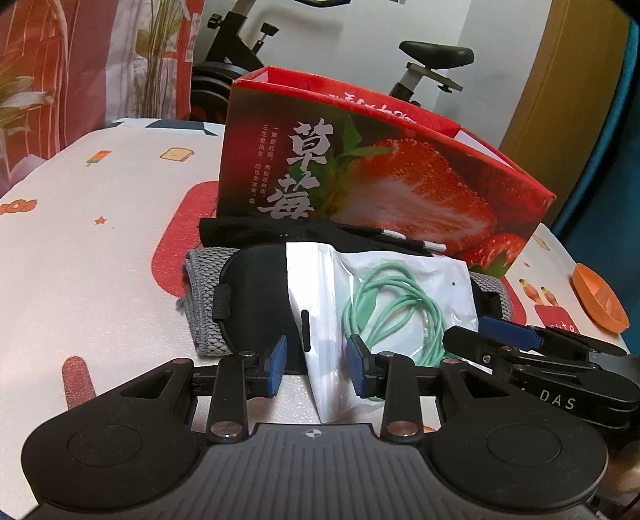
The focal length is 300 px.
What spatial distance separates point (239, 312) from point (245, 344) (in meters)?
0.02

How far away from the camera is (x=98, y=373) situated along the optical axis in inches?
5.13

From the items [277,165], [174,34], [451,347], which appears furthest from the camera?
[174,34]

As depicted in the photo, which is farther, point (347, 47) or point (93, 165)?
point (347, 47)

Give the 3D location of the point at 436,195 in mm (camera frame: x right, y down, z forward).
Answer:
(96, -57, 216)

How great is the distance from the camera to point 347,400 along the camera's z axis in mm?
154

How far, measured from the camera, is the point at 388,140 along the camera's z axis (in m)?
0.19

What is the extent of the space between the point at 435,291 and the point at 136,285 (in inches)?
8.38

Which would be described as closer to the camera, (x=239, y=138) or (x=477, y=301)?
(x=239, y=138)

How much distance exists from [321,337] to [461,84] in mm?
1146

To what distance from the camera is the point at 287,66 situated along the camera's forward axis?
37.58 inches

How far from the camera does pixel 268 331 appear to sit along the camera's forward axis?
0.521 feet

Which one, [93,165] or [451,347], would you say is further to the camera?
[93,165]

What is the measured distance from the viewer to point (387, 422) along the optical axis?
0.06 m

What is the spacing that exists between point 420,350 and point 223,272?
13.4cm

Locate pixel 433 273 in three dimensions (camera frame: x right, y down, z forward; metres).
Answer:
(0.088, 0.003, 0.209)

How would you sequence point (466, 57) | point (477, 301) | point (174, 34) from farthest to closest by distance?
point (466, 57) > point (174, 34) > point (477, 301)

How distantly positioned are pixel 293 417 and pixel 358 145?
17.4 cm

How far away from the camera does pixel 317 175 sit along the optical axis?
205 mm

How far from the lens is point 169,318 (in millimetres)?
173

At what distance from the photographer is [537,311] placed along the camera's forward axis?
0.28 metres

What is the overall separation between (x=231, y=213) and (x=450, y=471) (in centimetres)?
21.7

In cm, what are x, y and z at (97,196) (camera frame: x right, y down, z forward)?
(-22.2, -7.4, 24.1)
